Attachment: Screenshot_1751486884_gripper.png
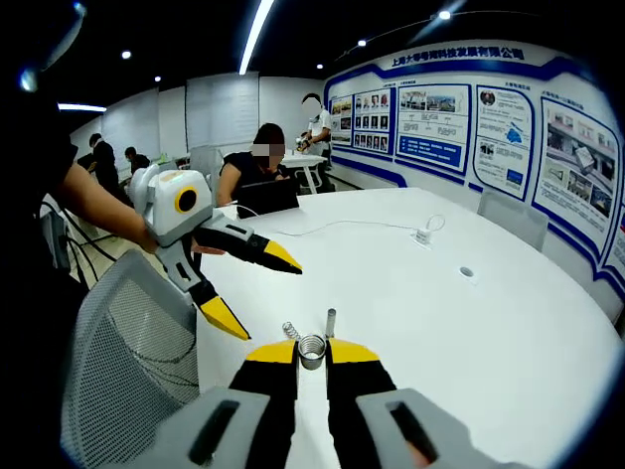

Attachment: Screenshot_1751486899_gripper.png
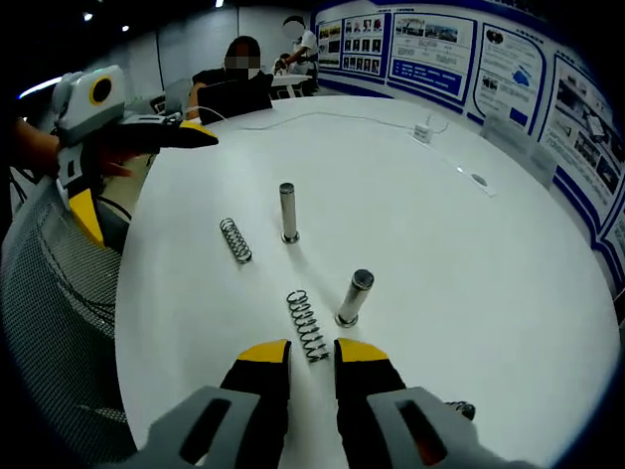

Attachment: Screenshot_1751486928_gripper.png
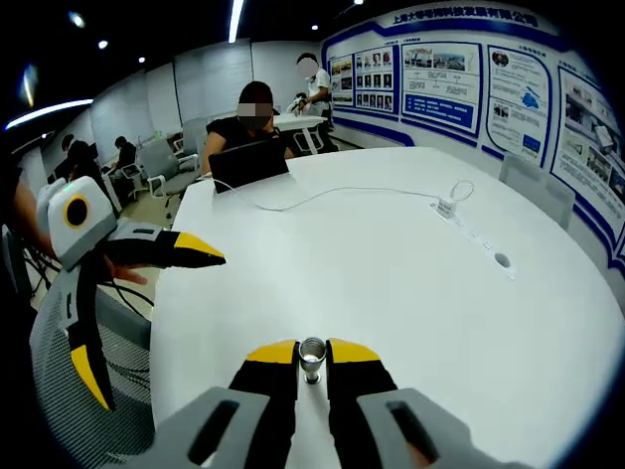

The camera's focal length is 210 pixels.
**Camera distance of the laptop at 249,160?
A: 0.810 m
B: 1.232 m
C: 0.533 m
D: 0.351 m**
C: 0.533 m

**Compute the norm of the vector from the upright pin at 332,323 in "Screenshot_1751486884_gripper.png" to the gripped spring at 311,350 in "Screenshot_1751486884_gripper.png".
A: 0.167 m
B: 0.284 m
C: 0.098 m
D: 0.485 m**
A: 0.167 m

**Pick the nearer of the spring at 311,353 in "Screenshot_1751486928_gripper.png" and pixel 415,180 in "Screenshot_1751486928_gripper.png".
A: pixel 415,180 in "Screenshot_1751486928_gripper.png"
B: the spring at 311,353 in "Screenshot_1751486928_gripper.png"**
B: the spring at 311,353 in "Screenshot_1751486928_gripper.png"

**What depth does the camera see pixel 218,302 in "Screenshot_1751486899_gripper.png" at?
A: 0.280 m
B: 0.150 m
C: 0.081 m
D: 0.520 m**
B: 0.150 m

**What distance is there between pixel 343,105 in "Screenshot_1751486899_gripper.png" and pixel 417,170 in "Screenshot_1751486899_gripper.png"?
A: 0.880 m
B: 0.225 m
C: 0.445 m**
C: 0.445 m

